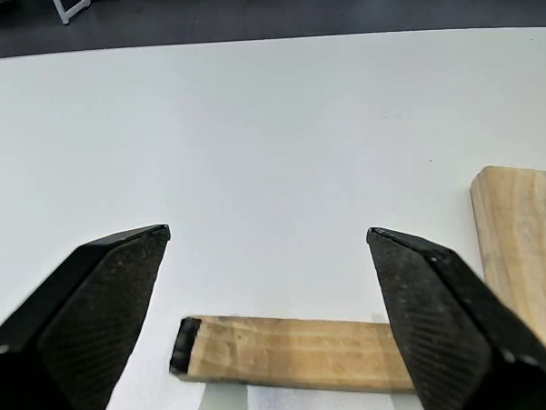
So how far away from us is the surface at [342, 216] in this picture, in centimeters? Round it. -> 18 cm
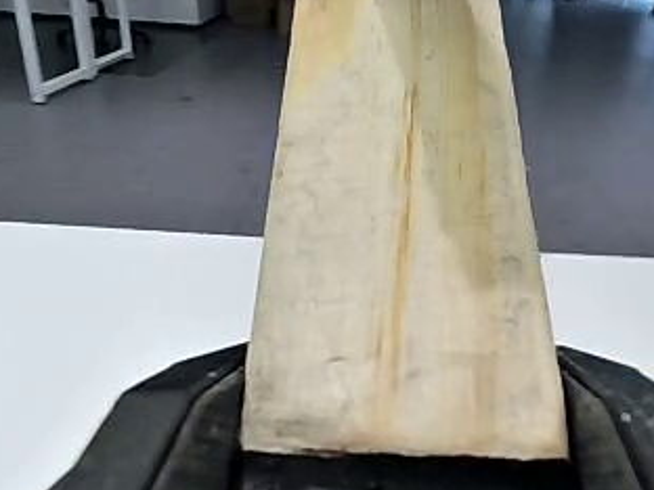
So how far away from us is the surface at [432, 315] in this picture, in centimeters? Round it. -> 8 cm
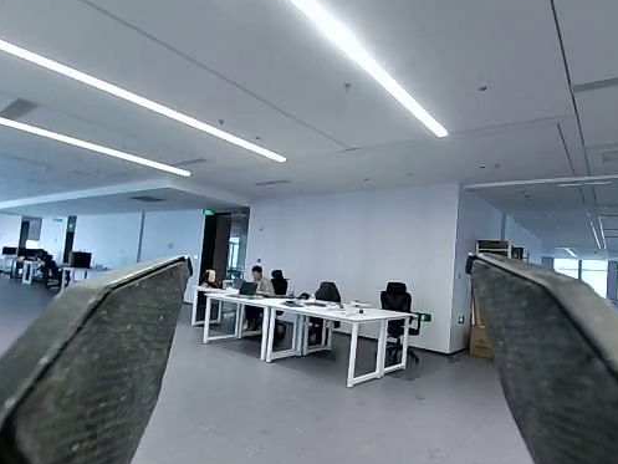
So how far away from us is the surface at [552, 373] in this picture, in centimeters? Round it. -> 6 cm
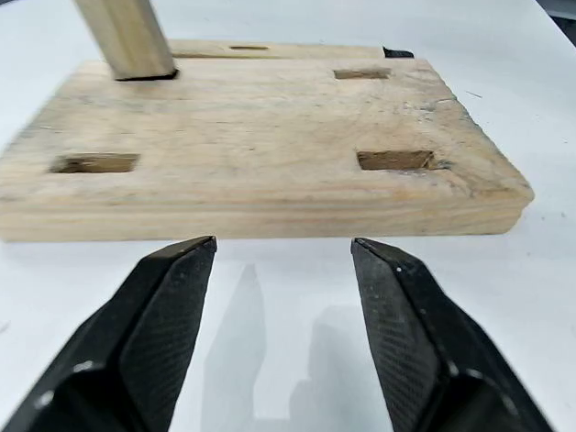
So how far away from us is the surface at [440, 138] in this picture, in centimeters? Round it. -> 15 cm
